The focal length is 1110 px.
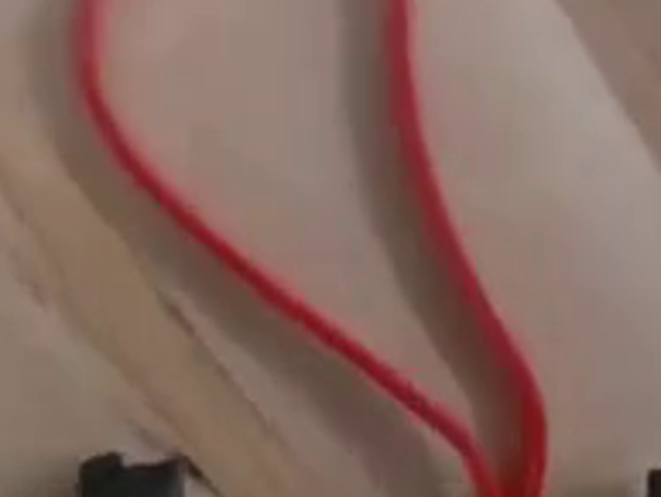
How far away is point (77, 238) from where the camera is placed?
0.343 ft

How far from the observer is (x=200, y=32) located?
0.336ft

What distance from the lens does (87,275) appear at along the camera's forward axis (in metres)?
0.105

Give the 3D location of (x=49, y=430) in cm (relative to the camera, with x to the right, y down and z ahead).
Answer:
(-2.7, 1.8, 10.8)

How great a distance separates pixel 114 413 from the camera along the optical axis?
0.354 ft

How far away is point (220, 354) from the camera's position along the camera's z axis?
107 mm

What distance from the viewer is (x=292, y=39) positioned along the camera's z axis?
0.103 metres

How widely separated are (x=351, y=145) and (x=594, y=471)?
40 mm

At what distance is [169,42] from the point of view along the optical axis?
102 millimetres

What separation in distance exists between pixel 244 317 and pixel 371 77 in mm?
25

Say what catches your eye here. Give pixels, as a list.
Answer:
- red band [333, 341]

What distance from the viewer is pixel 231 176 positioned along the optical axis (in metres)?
0.104

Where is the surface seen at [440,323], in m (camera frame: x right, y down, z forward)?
(0.010, 0.007, 0.107)
